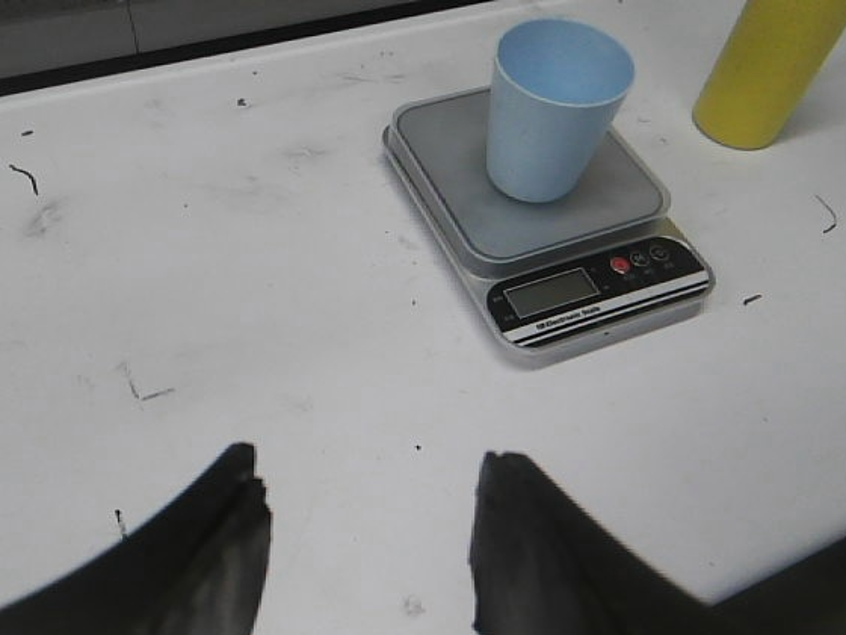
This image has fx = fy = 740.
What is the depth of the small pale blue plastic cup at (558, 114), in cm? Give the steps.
True size: about 6.7 cm
Edges: (493, 82), (602, 137)
Apparent size = sqrt((602 - 493)^2 + (137 - 82)^2) = 122 px
Distance from the camera = focal length * true size / apparent size = 740 * 6.7 / 122 = 40.6 cm
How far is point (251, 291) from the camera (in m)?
0.445
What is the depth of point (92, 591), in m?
0.075
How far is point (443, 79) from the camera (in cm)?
57.7
